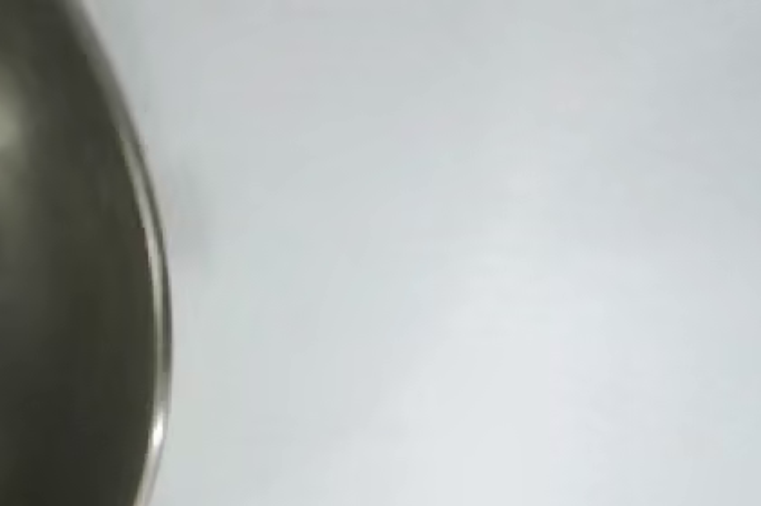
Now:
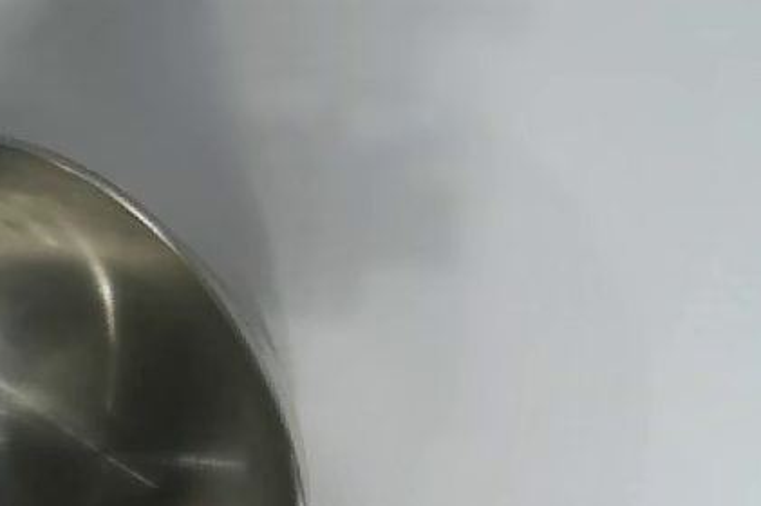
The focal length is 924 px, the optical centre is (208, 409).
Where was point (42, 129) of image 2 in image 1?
out of view
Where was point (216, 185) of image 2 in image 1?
out of view
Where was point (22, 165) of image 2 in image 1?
out of view
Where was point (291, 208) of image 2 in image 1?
out of view
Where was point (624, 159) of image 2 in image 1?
out of view
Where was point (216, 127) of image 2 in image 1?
out of view
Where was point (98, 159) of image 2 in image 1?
out of view
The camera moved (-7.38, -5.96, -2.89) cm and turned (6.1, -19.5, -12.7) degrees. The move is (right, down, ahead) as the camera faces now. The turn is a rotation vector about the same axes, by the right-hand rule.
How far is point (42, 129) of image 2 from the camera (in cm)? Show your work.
Match in image 1: out of view, so can't triangulate
Depth by eye ≈ 33.5 cm
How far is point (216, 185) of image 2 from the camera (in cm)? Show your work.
Match in image 1: out of view, so can't triangulate
Depth by eye ≈ 31.5 cm
